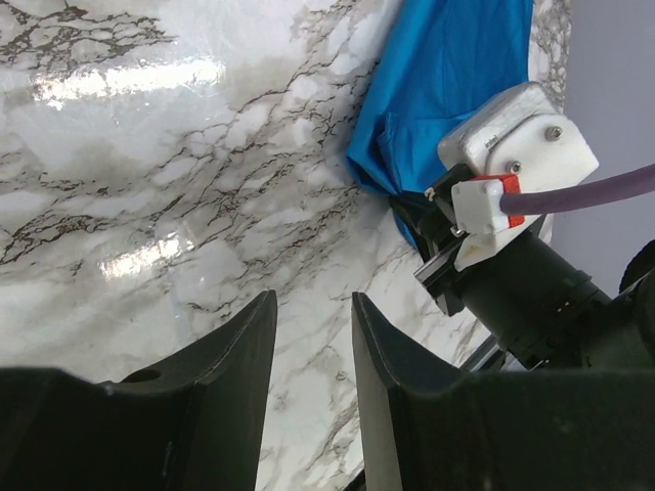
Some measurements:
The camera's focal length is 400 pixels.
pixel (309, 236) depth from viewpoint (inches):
11
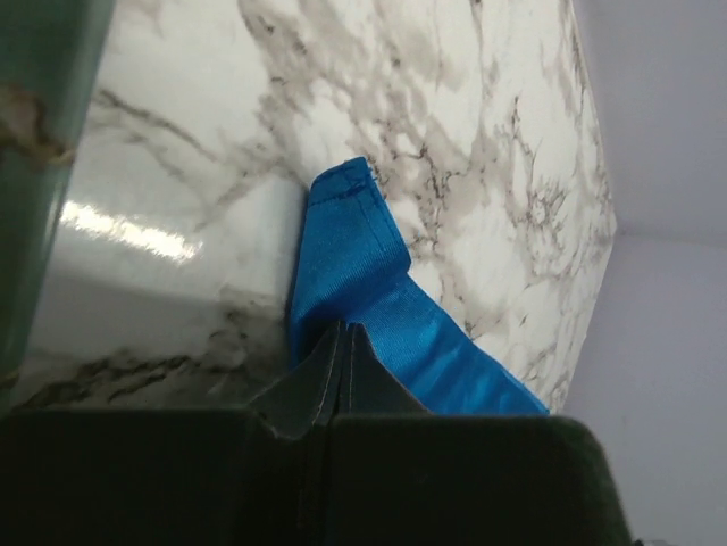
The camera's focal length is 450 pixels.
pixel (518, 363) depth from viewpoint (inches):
14
